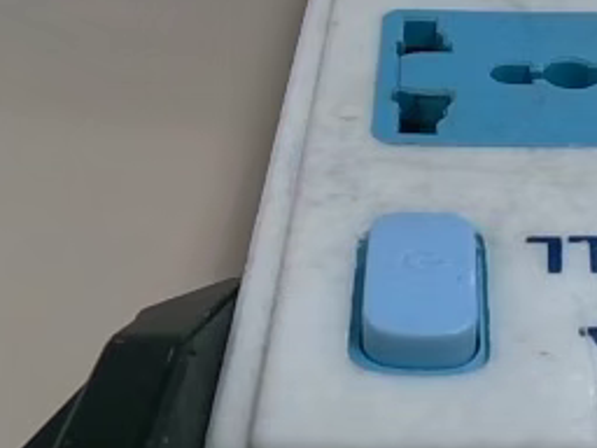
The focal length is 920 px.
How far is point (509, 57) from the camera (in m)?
0.124
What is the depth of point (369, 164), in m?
0.104
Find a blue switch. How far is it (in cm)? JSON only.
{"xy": [420, 292], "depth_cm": 8.4}
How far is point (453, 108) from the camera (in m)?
0.113
